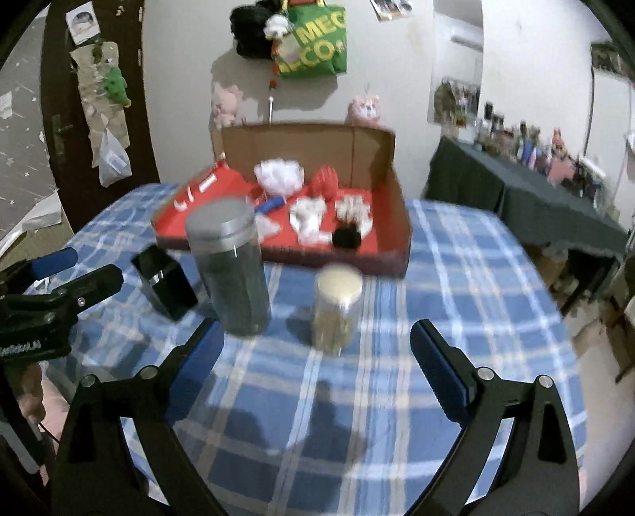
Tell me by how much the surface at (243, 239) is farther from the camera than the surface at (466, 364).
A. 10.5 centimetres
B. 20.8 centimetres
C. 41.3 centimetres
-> A
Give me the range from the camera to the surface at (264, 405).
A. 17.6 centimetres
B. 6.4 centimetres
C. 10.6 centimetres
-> A
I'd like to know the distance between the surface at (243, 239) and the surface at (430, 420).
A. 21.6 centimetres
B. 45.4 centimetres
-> A
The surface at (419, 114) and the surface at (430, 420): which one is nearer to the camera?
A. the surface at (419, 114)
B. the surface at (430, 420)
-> B
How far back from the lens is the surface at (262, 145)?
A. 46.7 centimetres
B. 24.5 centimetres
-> A
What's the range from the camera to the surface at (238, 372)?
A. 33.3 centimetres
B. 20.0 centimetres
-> B
